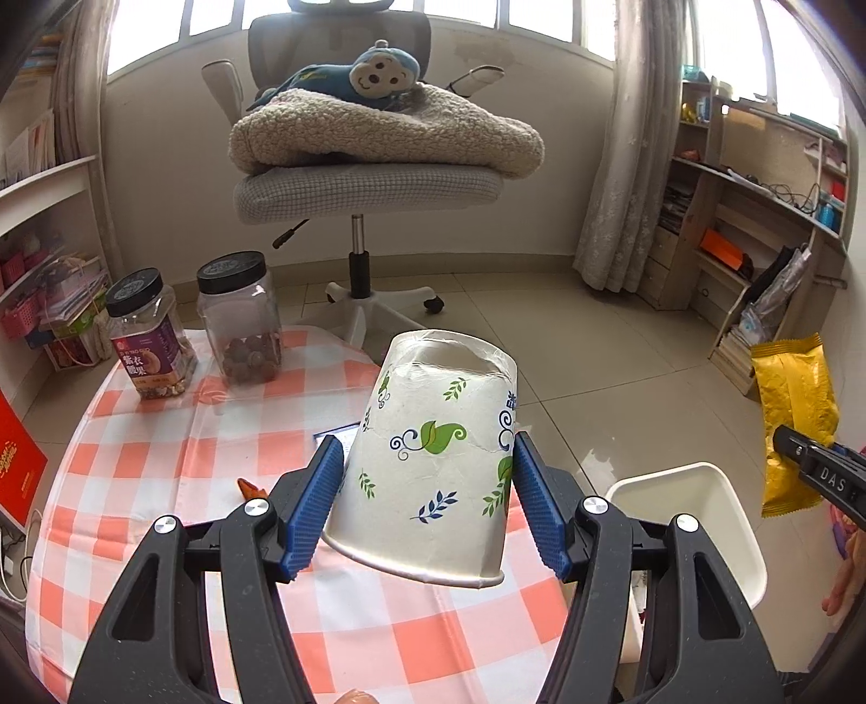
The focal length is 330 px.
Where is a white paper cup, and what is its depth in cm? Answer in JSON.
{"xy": [433, 461], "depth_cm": 9.2}
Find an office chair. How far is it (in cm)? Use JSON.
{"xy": [368, 184], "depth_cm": 41.8}
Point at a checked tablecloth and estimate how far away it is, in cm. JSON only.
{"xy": [163, 461], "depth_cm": 29.2}
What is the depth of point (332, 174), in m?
0.41
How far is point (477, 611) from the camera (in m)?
0.21
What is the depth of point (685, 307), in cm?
130.0
